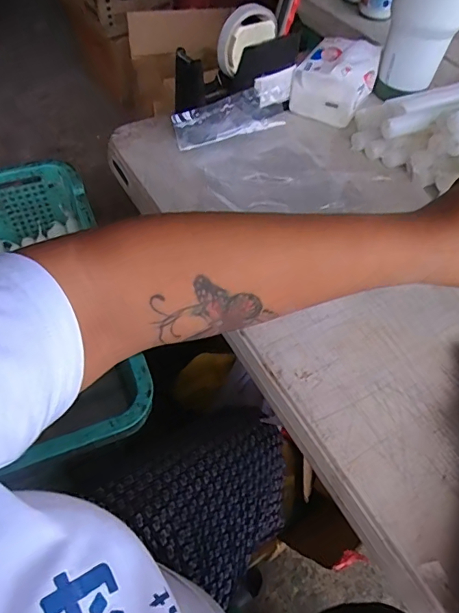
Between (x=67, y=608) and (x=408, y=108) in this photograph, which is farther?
(x=408, y=108)

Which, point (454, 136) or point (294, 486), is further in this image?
point (294, 486)

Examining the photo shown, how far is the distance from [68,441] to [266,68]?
0.516m

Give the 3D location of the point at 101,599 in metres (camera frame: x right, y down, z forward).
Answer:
(-0.058, 0.133, 0.208)

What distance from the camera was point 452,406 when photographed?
1.293ft

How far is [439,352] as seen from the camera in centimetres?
42.7

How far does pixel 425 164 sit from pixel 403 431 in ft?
1.132

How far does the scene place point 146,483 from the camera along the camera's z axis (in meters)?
0.482

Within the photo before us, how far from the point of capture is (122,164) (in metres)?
0.588

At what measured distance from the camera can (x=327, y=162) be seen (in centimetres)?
57.4

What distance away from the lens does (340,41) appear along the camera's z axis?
0.652 m

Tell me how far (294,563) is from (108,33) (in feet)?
5.739

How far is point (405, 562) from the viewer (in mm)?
328

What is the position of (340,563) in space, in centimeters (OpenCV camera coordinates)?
(16.9, 39.0, 69.6)

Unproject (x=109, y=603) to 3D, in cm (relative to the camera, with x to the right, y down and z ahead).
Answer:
(-5.5, 13.6, 21.0)

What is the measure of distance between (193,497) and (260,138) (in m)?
0.447

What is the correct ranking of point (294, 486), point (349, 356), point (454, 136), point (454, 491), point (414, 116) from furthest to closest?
point (294, 486), point (414, 116), point (454, 136), point (349, 356), point (454, 491)

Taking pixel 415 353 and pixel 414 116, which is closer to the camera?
pixel 415 353

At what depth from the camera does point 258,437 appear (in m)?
0.576

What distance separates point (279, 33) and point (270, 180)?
0.196 meters

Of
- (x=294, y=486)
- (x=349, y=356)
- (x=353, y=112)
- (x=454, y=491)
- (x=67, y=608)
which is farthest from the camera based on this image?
(x=294, y=486)

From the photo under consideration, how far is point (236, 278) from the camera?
0.274 m
